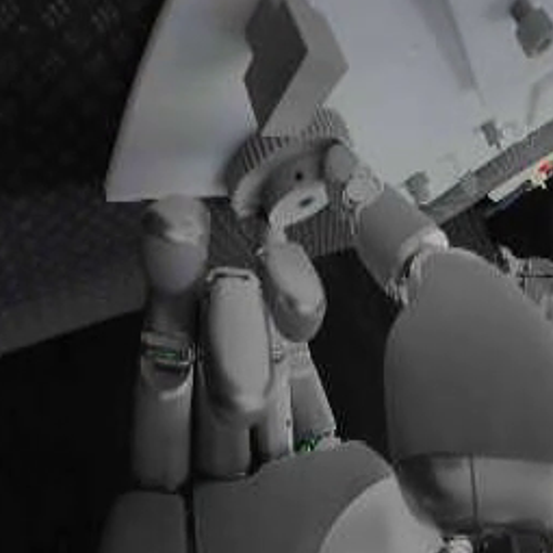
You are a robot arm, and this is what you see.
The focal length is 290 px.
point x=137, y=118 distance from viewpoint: 0.080 meters.
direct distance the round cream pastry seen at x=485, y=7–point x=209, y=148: Can't see any round cream pastry.
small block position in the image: x=287, y=42
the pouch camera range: Not in the image.
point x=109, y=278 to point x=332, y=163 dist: 0.145 meters.
